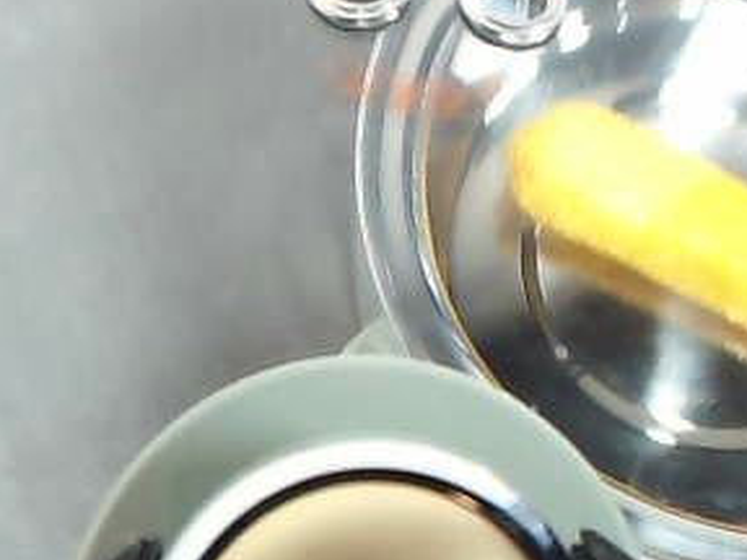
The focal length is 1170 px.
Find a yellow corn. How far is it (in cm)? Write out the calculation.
Location: (597, 180)
Edges: (677, 293), (736, 177)
Size in pixels = √((736 - 677)² + (293 - 177)²) = 130 px
Physical size ≈ 4.0 cm
Distance = focal length · physical size / size in pixels = 1170 · 4.0 / 130 = 36.0 cm
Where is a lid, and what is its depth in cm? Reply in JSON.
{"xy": [27, 195], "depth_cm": 48.5}
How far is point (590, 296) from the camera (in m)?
0.396
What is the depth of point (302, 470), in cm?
11.1
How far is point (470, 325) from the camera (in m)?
0.401
